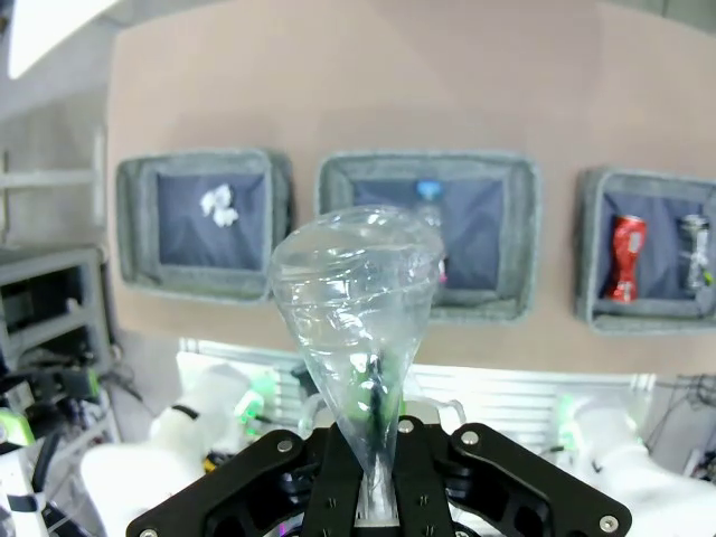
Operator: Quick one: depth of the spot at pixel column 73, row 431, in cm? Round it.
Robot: 198 centimeters
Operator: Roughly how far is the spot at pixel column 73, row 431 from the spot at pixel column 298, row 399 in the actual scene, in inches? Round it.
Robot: 83 inches
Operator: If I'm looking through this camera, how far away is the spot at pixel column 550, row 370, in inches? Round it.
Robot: 23 inches
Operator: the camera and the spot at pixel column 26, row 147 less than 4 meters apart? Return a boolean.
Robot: true
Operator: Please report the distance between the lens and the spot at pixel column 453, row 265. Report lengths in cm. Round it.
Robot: 58 centimeters
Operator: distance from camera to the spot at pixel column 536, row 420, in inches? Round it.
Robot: 30 inches
